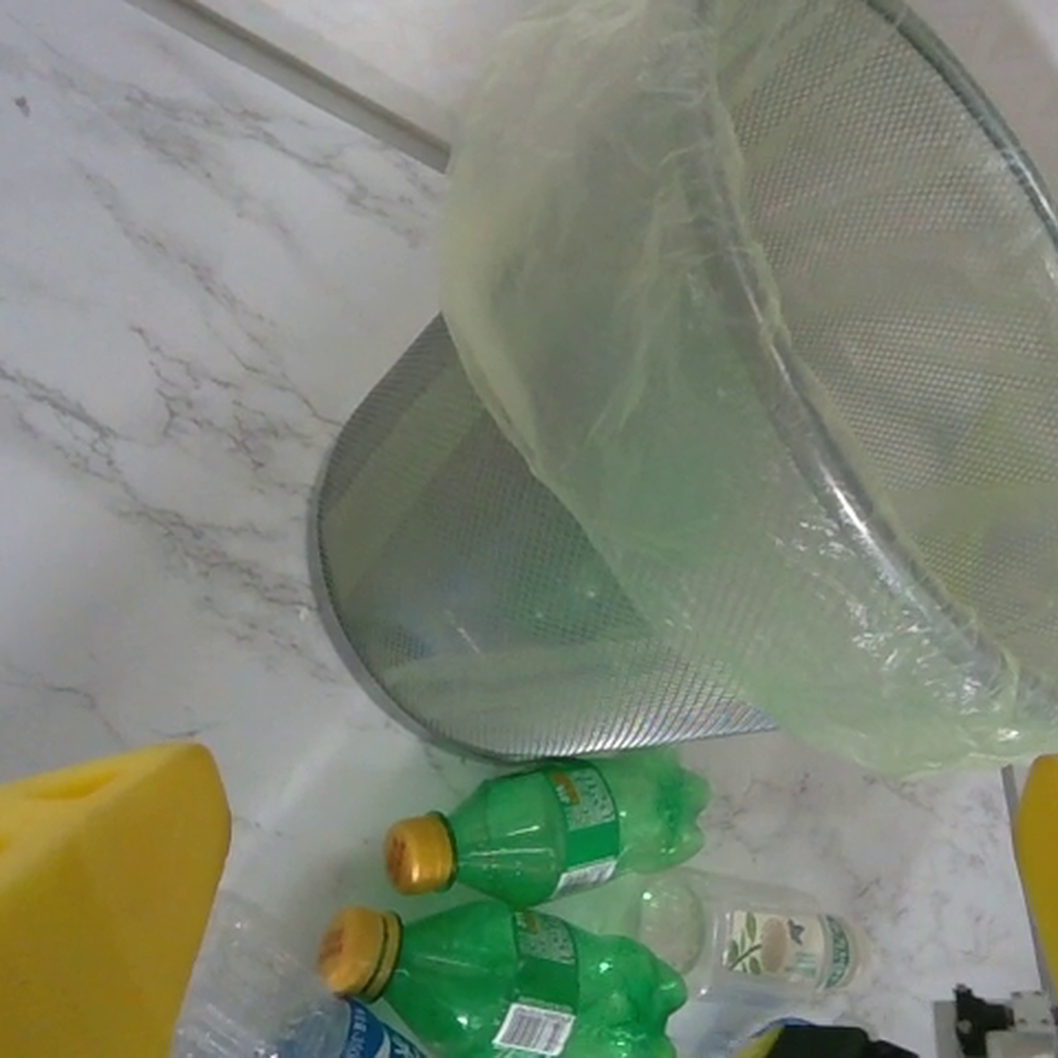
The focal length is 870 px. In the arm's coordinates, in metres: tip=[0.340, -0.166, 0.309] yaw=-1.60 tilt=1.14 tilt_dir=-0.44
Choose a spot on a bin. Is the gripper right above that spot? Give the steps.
Bin: pixel (508, 640)
Where the gripper would land: (62, 895)
Gap right in the picture ≈ 0.096 m
Gap up in the picture ≈ 0.084 m
Picture right, in the arm's axes = (cos(yaw), sin(yaw)) = (cos(-1.60), sin(-1.60)) = (-0.029, -1.000)
Picture up, in the arm's axes = (-sin(yaw), cos(yaw)) = (1.000, -0.029)
Move = gap right × picture right + gap up × picture up = 0.096 × (-0.029, -1.000) + 0.084 × (1.000, -0.029) = (0.081, -0.098) m
New position = tip + move = (0.340, -0.166) + (0.081, -0.098) = (0.421, -0.264) m
Length of the move = √(0.081² + (-0.098)²) = 0.127 m
Lined up (within 0.02 m)? 0.127 ≥ 0.02, so no
